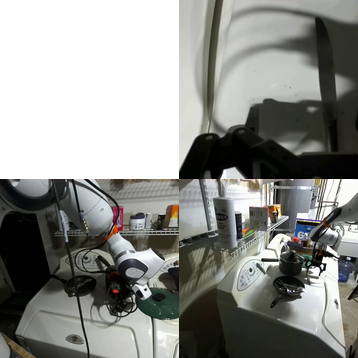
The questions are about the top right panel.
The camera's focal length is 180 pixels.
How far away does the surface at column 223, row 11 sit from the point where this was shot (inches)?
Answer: The depth is 8 inches.
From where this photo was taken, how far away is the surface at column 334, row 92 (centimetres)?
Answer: I'd estimate 19 centimetres.
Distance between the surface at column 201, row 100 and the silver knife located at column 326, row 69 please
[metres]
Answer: Around 0.13 metres.
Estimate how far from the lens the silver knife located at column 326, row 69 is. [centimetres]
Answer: I'd say 19 centimetres.
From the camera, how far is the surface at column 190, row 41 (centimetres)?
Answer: The depth is 21 centimetres.
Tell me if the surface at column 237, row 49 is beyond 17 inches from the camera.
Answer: no
